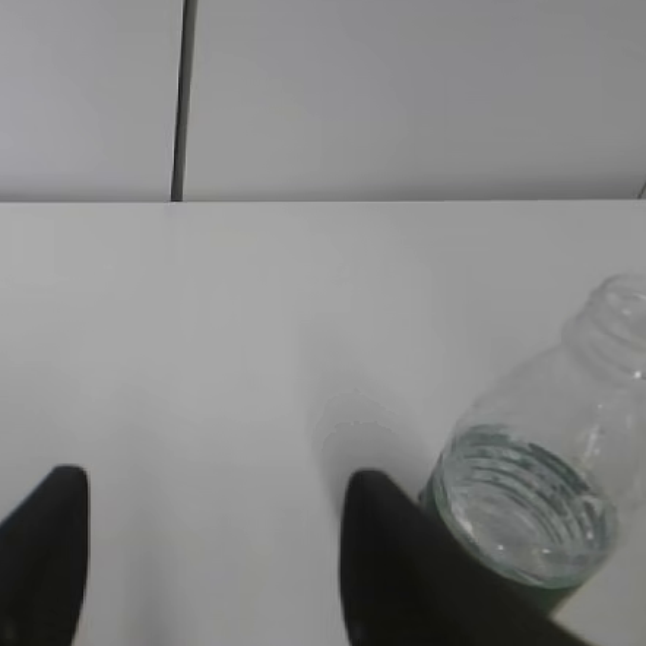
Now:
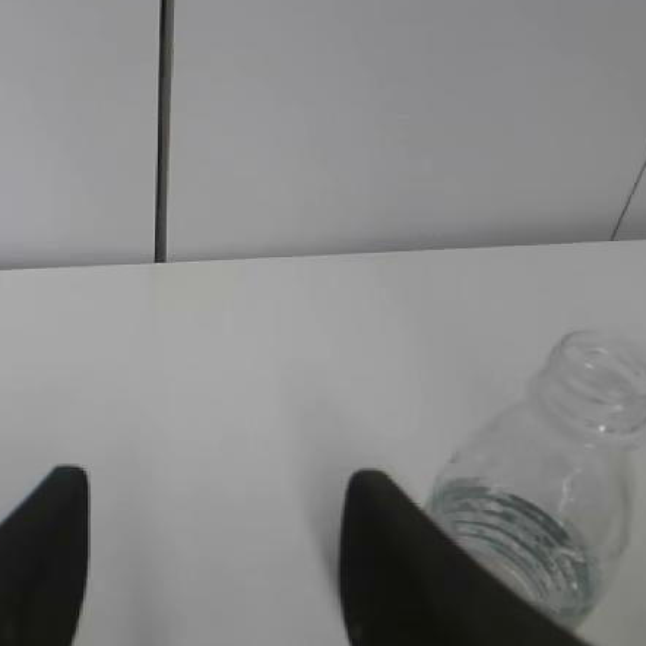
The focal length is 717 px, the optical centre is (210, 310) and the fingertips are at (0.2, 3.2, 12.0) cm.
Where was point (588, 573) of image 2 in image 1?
[605, 523]
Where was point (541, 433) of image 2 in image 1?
[571, 380]
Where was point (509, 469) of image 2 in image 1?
[532, 419]
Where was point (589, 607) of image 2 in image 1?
[604, 556]
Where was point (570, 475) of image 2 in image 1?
[598, 424]
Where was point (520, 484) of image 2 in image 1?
[541, 434]
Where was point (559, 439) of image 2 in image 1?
[591, 384]
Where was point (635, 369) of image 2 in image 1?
out of view
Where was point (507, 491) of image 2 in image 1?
[528, 440]
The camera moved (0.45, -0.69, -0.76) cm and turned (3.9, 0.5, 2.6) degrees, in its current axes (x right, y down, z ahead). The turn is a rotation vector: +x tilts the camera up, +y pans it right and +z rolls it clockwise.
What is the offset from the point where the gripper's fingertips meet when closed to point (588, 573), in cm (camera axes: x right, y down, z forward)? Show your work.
Same point in image 1: (605, 523)
Lens distortion: small
Without the rotation = (605, 523) rotated by (-3.9, -0.5, -2.6) degrees = (616, 558)
Disparity in x = 616 − 588 = 28 px
Pixels from centre = 616 − 210 = 406 px
Depth = (focal length × move right − pixels from centre × move ahead) ÷ disparity = (717 × 0.45 − 406 × (-0.76)) ÷ 28 = (322.65 − (-308.56)) ÷ 28 = 631.21 ÷ 28 = 22.5 cm
Right of the camera = (x − centre x) × depth ÷ focal length = (588 − 210) × 22.5 ÷ 717 = 11.9 cm
Down from the camera = (y − centre y) × depth ÷ focal length = (573 − 310) × 22.5 ÷ 717 = 8.3 cm
From the fingertips = (right, down, depth) − fingertips = (11.9, 8.3, 22.5) − (0.2, 3.2, 12.0) = (11.7, 5.1, 10.5) cm
Is that point where the fingertips would close? no
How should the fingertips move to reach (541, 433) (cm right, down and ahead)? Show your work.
Same point in image 1: (571, 380)
Lens distortion: small
Without the rotation = (571, 380) rotated by (-3.9, -0.5, -2.6) degrees = (570, 413)
Disparity in x = 570 − 541 = 29 px
Pixels from centre = 570 − 210 = 360 px
Depth = (focal length × move right − pixels from centre × move ahead) ÷ disparity = (717 × 0.45 − 360 × (-0.76)) ÷ 29 = (322.65 − (-273.6)) ÷ 29 = 596.25 ÷ 29 = 20.6 cm
Right of the camera = (x − centre x) × depth ÷ focal length = (541 − 210) × 20.6 ÷ 717 = 9.5 cm
Down from the camera = (y − centre y) × depth ÷ focal length = (433 − 310) × 20.6 ÷ 717 = 3.5 cm
From the fingertips = (right, down, depth) − fingertips = (9.5, 3.5, 20.6) − (0.2, 3.2, 12.0) = (9.3, 0.3, 8.6) cm
Is that point where the fingertips would close? no
